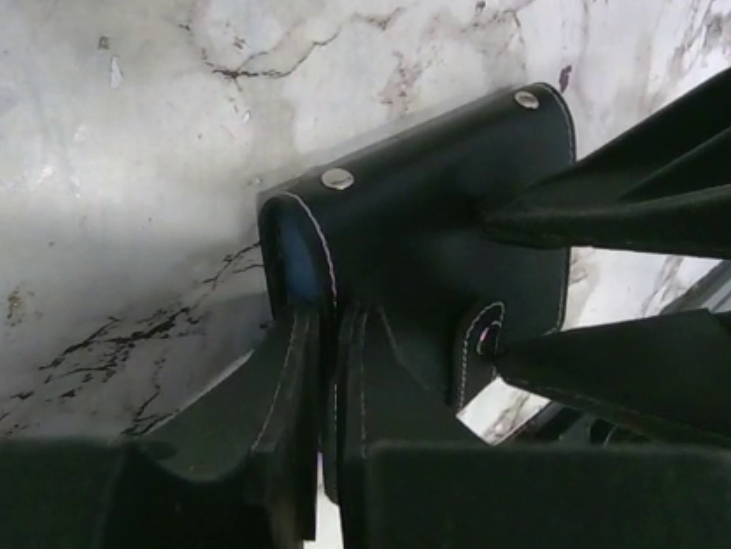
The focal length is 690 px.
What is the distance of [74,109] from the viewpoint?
0.107 meters

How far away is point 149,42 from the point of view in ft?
0.371

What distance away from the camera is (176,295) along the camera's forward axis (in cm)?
13.4

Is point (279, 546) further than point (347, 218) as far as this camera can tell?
No

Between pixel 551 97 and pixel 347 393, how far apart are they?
0.423 feet

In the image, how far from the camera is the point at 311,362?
0.114 m

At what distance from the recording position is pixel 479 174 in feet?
0.558

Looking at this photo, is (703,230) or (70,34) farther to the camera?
(703,230)

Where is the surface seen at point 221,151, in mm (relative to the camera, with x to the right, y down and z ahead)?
(-28, -24, 131)

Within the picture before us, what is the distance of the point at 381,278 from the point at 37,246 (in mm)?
70

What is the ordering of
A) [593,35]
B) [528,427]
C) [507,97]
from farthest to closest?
[528,427], [593,35], [507,97]

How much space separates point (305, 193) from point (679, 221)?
7.4 centimetres

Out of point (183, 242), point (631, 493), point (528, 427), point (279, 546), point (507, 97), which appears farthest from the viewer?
point (528, 427)

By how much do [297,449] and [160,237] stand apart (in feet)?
0.182

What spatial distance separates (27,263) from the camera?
0.358 ft

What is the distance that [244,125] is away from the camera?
0.133 metres

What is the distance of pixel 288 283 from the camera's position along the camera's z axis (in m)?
0.145

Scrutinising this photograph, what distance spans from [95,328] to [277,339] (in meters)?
0.033

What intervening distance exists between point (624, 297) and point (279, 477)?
30.6 cm

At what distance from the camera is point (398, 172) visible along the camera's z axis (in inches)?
5.98

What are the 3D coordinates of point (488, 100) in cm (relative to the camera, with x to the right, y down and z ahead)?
(3.3, -4.7, 18.5)

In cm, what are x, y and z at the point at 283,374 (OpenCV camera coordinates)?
(-1.2, 1.4, 10.1)

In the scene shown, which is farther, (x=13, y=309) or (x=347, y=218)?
(x=347, y=218)
